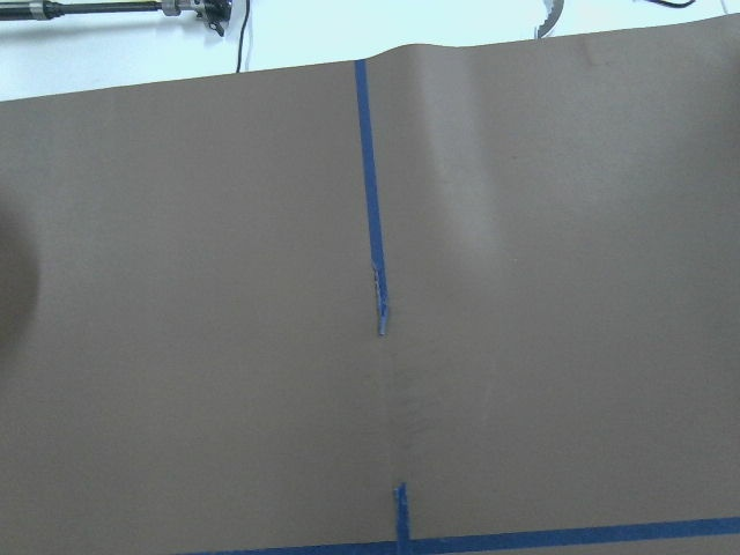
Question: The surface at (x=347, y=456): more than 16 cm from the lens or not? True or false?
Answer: true

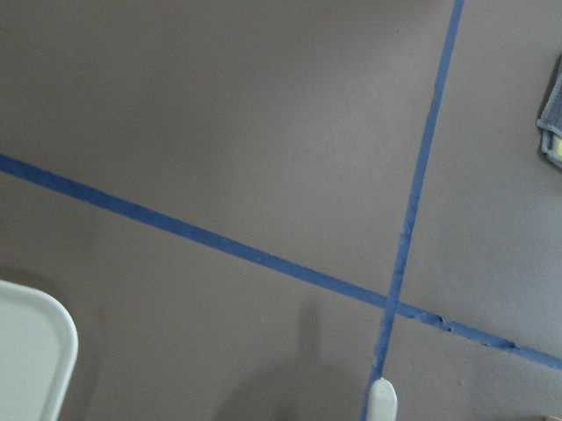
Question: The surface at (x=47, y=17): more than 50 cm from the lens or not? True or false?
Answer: false

